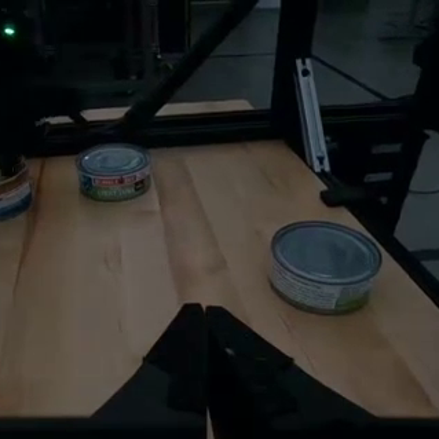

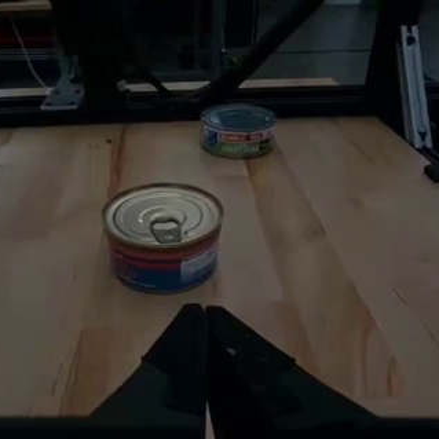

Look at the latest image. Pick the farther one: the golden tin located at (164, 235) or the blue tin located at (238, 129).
The blue tin is farther.
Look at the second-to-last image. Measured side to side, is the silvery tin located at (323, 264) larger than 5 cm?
Yes.
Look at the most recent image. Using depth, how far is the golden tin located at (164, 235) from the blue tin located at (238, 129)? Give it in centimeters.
Roughly 23.3 cm in a straight line.
